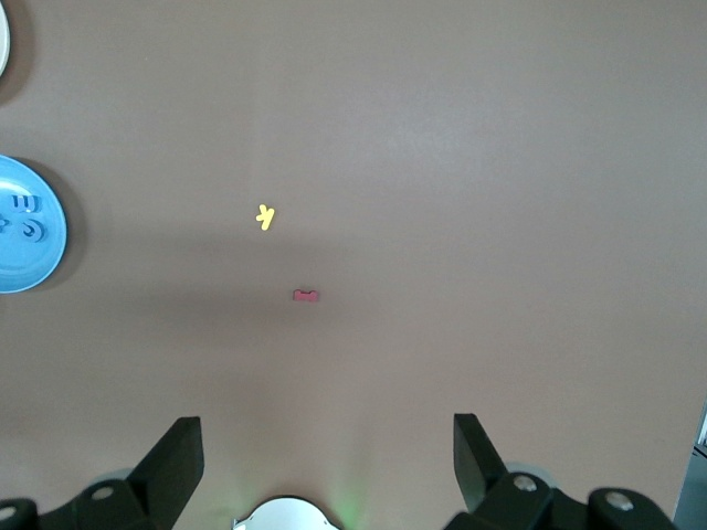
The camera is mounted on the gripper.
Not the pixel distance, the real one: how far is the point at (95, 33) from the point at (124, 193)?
Somewhere around 8.4 inches.

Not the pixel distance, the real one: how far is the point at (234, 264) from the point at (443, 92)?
Somewhere around 15.4 inches.

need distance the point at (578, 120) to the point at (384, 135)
Straight line: 11.0 inches.

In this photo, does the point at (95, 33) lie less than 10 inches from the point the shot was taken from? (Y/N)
N

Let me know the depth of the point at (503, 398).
About 27.4 inches.

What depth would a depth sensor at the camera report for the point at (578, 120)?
About 23.9 inches from the camera.

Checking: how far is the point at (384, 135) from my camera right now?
23.9 inches or so.

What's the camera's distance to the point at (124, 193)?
Somewhere near 24.2 inches.

